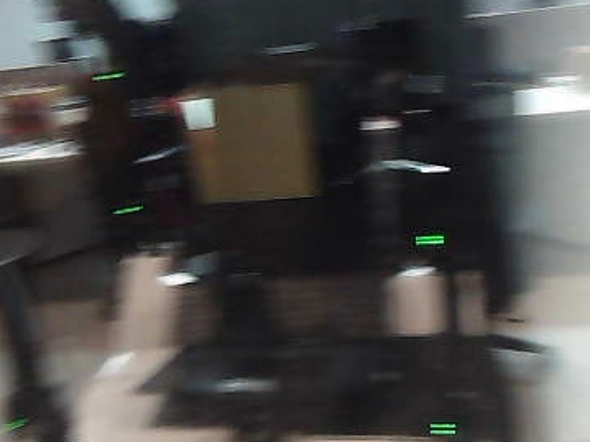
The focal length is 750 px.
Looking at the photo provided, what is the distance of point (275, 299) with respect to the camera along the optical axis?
146.5cm

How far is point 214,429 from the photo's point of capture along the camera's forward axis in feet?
3.958

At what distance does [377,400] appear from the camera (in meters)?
1.211

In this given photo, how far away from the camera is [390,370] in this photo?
1.262 metres

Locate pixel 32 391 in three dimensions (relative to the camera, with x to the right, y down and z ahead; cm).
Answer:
(-38.8, 25.2, 108.8)

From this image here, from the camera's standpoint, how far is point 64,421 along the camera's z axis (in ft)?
3.676

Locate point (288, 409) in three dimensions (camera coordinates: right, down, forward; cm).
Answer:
(-1.0, 29.6, 115.6)

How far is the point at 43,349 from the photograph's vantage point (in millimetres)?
1122

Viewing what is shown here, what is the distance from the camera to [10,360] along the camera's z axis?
107.8 cm

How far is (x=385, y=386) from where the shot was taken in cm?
123.1

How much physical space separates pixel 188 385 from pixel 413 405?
38.7 cm

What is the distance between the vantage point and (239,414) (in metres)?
1.149

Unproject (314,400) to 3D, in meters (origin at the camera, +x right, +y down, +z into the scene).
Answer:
(0.031, 0.285, 1.173)

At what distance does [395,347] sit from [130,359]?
1.700ft
